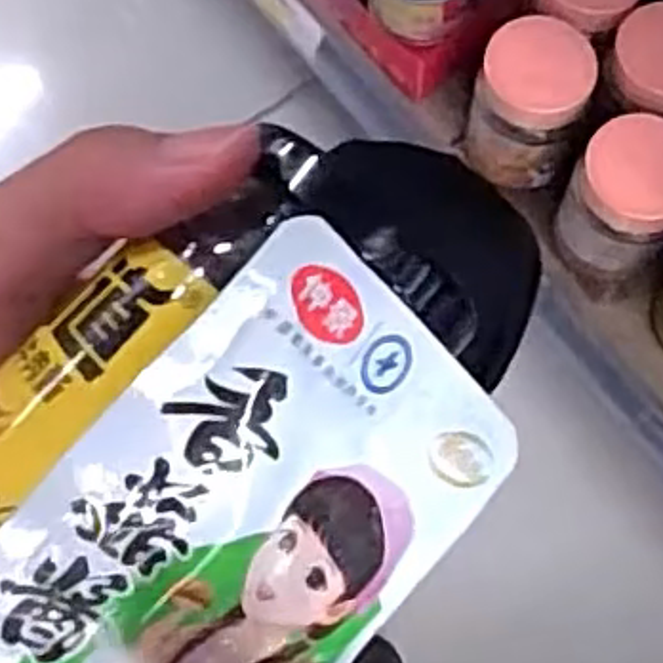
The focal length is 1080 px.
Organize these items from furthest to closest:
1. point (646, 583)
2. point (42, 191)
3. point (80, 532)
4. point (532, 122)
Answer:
point (646, 583)
point (532, 122)
point (42, 191)
point (80, 532)

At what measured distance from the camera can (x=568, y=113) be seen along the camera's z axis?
66.5cm

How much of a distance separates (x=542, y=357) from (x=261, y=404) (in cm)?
77.8

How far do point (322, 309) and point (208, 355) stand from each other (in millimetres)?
18

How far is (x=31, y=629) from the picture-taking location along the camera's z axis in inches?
6.23

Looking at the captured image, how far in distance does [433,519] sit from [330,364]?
0.039 metres

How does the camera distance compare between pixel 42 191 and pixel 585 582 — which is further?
pixel 585 582

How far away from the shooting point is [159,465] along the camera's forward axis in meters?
0.159

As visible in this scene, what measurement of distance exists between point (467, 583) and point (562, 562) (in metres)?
0.081

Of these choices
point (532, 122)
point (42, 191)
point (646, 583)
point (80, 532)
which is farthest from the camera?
point (646, 583)

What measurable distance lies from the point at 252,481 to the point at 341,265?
3.5 centimetres

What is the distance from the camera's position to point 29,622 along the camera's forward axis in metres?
0.158

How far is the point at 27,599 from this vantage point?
0.517 ft

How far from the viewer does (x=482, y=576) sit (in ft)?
2.967

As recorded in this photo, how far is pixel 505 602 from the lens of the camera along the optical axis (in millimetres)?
893

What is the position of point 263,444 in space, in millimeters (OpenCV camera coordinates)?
(-10, 17, 162)

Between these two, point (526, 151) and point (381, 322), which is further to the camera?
point (526, 151)

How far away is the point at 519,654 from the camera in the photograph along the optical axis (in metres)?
0.877

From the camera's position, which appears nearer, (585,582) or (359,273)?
(359,273)

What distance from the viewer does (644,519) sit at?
0.888 m

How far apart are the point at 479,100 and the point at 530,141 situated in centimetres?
4.3

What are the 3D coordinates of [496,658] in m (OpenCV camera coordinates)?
(0.134, 0.263, 0.878)

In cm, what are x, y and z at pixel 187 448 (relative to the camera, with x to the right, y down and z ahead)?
(-2.1, 1.7, 16.0)
